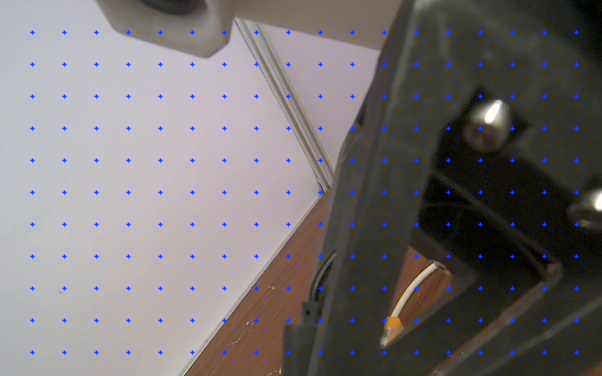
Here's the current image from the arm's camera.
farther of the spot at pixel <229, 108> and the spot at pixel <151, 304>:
the spot at pixel <229, 108>
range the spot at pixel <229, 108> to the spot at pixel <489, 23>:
28.1 inches
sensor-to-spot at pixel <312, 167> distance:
34.5 inches
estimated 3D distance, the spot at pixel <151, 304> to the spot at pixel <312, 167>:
17.5 inches
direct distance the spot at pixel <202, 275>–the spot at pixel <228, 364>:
6.8 inches
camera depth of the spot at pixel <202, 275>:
25.4 inches
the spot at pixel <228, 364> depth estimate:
20.2 inches
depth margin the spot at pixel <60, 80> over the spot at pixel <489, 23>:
19.4 inches
